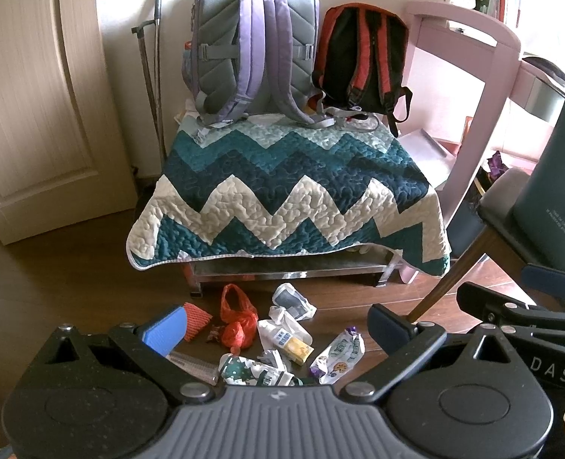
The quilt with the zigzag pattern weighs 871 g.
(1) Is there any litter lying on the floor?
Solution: Yes, several pieces.
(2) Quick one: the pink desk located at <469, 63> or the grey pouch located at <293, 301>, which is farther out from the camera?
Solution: The grey pouch.
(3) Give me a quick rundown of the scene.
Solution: A black gripper with blue pads faces a wooden floor with several wrappers and crumpled bits of packaging on it. Behind them, a zigzag-patterned quilt is draped over a piece of furniture with two backpacks on top. There's a door panel on the left and a pink chair-like frame on the right.
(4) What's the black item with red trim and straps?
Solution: It's a backpack.
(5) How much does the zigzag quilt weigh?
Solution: The zigzag quilt weighs 871 g.
